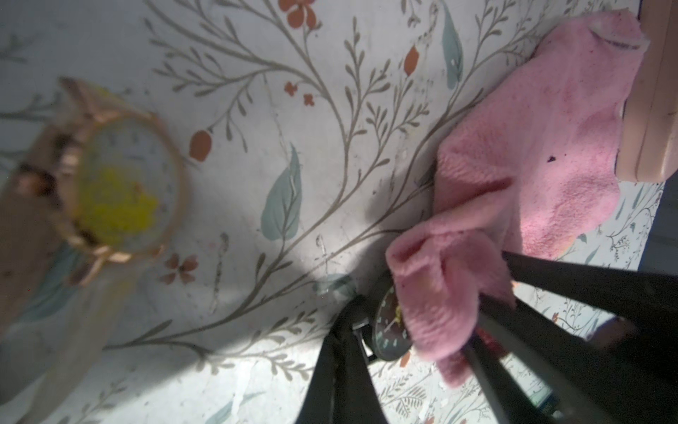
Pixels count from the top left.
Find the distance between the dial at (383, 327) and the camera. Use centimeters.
10.9 cm
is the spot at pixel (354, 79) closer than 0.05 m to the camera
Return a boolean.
False
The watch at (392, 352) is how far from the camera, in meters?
0.114 m
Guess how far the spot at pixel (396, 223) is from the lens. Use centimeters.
11.6 cm
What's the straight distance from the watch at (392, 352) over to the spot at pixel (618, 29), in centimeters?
21.7 cm
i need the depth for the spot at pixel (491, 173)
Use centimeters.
10.6 cm
